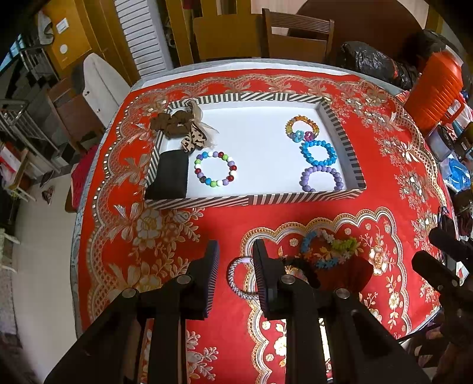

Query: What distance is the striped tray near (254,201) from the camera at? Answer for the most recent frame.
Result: Roughly 243 mm.
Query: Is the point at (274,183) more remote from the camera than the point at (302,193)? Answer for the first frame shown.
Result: Yes.
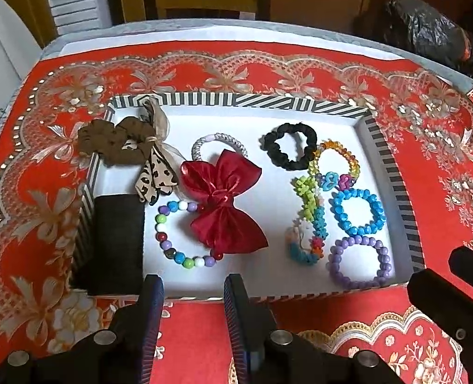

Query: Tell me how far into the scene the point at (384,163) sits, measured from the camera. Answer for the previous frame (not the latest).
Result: Roughly 288 mm.
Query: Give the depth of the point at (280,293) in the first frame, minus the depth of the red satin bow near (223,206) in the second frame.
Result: -184 mm.
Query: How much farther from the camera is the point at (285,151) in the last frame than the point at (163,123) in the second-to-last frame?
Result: 55 mm.
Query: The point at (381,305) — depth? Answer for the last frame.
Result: Roughly 253 mm.
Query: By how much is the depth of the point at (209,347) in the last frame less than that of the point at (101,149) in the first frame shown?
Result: 116 mm.
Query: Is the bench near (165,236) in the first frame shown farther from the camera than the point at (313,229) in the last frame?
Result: No.
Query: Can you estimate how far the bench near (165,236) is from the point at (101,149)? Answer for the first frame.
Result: Roughly 293 mm.
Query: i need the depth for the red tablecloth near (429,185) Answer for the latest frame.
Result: Roughly 348 mm.
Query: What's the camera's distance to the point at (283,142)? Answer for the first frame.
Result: Roughly 306 mm.
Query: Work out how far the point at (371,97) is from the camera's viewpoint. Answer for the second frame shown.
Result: Roughly 431 mm.
